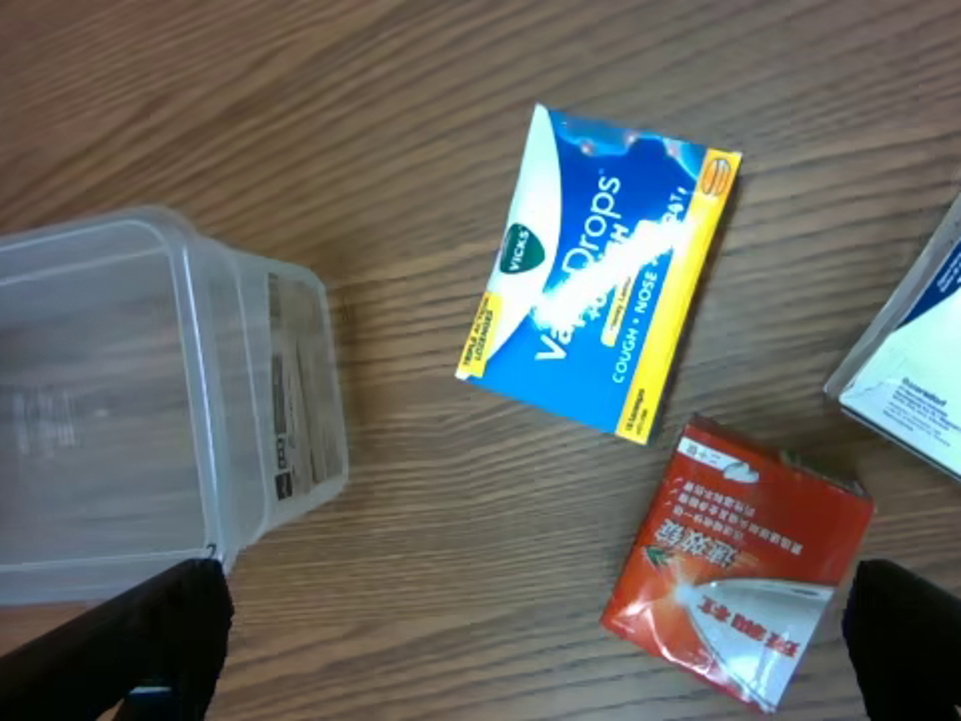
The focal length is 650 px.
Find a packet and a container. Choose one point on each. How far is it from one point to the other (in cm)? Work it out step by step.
Packet: pixel (741, 557), depth ≈ 23.5 cm
Container: pixel (123, 439), depth ≈ 35.0 cm
Difference in the image plane ≈ 29.8 cm
Depth difference = 35.0 - 23.5 = 11.5 cm
Total distance = √(difference in the image plane² + depth difference²) = √(29.8² + 11.5²) = 31.9 cm
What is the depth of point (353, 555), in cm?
31.3
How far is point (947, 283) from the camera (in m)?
0.21
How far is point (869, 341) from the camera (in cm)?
23.1
